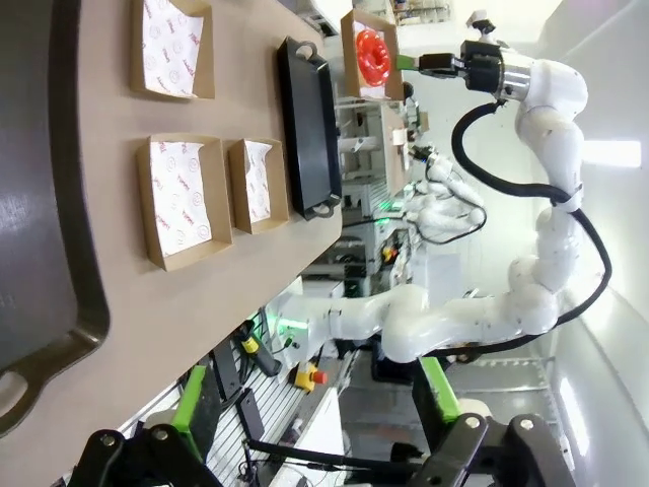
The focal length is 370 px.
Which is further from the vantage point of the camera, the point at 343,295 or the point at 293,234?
the point at 343,295

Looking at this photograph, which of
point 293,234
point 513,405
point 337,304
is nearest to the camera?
point 293,234

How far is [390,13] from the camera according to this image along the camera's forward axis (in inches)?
141.52

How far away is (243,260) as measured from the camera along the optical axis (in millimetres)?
557

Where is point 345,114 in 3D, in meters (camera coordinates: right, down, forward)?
(0.236, -1.487, 3.891)

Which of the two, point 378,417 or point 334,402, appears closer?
point 334,402

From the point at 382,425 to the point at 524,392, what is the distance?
67.66 inches

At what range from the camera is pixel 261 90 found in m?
0.61

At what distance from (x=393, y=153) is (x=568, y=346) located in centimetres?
275.6

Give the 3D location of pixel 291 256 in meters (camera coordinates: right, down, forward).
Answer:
(-0.065, 0.016, 0.731)

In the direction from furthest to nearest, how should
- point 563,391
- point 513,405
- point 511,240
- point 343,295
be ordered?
point 511,240 → point 513,405 → point 563,391 → point 343,295

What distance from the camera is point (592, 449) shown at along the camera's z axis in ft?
7.17

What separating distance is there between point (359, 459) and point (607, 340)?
9.531 feet

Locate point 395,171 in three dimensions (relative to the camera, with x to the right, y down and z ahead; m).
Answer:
(0.522, -0.553, 2.595)

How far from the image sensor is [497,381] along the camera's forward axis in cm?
391.1

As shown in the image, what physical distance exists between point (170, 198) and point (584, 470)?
143.87 inches

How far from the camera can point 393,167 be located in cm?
248.2

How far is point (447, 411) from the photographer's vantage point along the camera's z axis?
0.313ft

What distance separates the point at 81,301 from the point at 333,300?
764 mm

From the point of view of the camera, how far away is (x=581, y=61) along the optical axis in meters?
2.52

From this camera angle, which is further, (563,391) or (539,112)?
(563,391)

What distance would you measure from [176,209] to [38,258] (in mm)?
195

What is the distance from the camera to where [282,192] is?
0.64m
